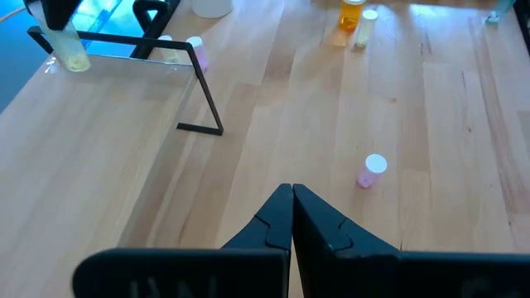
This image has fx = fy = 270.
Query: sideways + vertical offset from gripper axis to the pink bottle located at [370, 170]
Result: right by 11.7 cm; down by 8.0 cm
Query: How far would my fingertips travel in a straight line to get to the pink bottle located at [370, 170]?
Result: 25.1 cm
